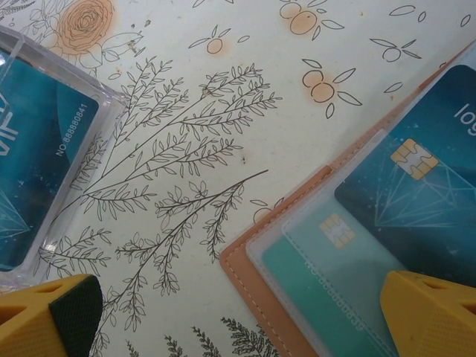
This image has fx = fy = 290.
How far should the end effector advance along its axis to be level with the teal card at (320, 275)? In inches, please. Leave out the unit.
Answer: 0.3
How far the fingers are from the dark blue card at (423, 185)? In inches, please. Leave out the unit.
Answer: 2.6
In this image, is the card holder at (256, 280) less than 0.33 inches from the tips of the fingers? (Y/N)
Answer: N.
If the jaws kept going straight ahead, would they pass within 0.6 inches of the teal card at (320, 275)? (Y/N)
Answer: N.
